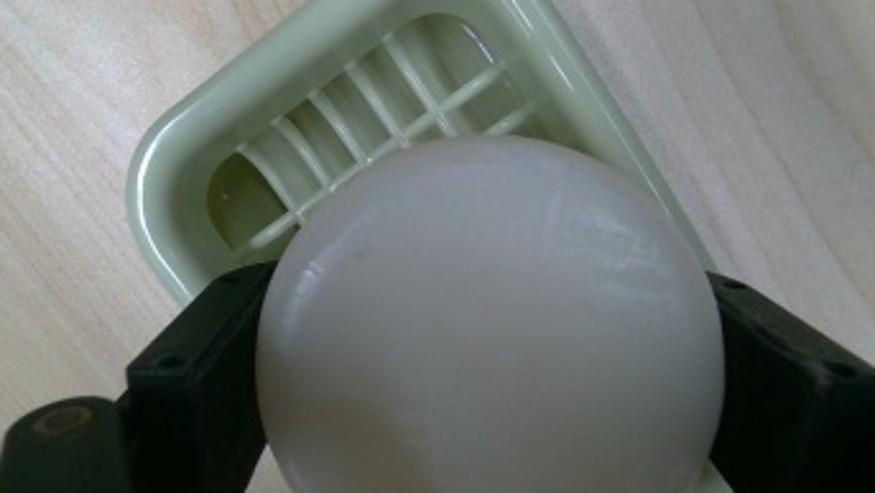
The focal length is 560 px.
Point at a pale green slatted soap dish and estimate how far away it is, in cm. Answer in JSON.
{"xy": [427, 54], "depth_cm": 10.7}
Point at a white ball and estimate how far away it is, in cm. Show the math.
Position in the image: (491, 341)
Endpoints: (258, 349), (720, 349)
Size in the image = 720 - 258 = 462 px
Physical size ≈ 6.4 cm
Distance = focal length × physical size / size in the image = 560 × 6.4 / 462 = 7.8 cm
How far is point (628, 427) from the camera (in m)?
0.073
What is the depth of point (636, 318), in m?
0.071
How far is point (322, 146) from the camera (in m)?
0.111
